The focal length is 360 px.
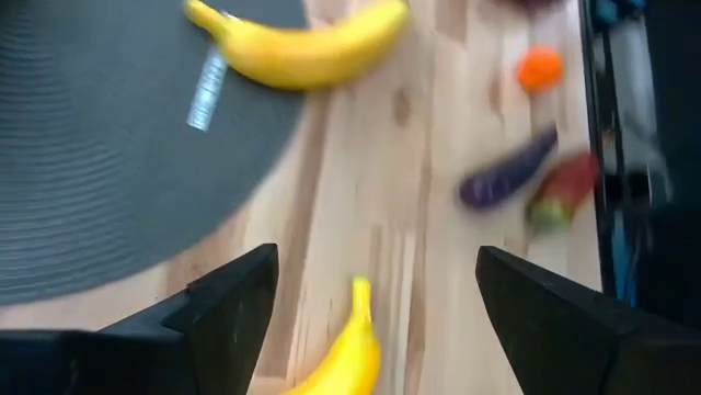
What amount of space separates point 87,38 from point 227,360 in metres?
0.251

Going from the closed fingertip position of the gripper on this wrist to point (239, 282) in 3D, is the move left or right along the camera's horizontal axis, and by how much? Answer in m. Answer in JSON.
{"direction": "left", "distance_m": 0.035}

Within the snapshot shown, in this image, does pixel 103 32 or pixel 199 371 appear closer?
pixel 199 371

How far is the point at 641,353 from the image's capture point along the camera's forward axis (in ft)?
0.179

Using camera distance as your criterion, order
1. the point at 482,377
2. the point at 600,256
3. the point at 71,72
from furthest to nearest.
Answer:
the point at 600,256, the point at 482,377, the point at 71,72

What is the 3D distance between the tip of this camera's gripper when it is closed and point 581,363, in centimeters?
5.6

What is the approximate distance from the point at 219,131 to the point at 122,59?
0.075 m

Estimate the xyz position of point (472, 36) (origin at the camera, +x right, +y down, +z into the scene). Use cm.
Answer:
(12.7, -17.4, 37.4)

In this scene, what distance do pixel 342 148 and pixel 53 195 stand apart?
18.6cm

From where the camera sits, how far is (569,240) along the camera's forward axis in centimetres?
36.3

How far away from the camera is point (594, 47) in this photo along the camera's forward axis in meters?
0.460

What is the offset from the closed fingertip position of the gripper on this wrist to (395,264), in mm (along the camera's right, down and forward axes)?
(24, 31, 169)

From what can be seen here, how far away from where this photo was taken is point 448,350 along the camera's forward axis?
11.10 inches

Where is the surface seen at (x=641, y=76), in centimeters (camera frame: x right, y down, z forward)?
(41.7, -18.0, 50.6)

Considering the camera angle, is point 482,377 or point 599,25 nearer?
point 482,377

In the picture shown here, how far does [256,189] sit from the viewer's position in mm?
248

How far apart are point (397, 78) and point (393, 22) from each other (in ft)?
0.157

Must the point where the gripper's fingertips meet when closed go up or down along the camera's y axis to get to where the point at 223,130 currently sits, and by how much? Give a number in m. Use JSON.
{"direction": "up", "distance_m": 0.068}

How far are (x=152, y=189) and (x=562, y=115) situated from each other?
41.8 centimetres

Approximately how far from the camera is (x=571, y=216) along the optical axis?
328mm

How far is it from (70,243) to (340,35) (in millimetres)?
219

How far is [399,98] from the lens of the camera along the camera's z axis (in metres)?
0.317

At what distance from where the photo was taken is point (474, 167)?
0.333m

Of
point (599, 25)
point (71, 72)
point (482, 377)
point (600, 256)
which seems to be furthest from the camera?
point (599, 25)

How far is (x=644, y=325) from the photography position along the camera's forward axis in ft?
0.201

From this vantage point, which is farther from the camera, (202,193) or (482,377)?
(482,377)

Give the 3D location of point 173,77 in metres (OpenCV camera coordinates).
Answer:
(-0.123, -0.085, 0.242)
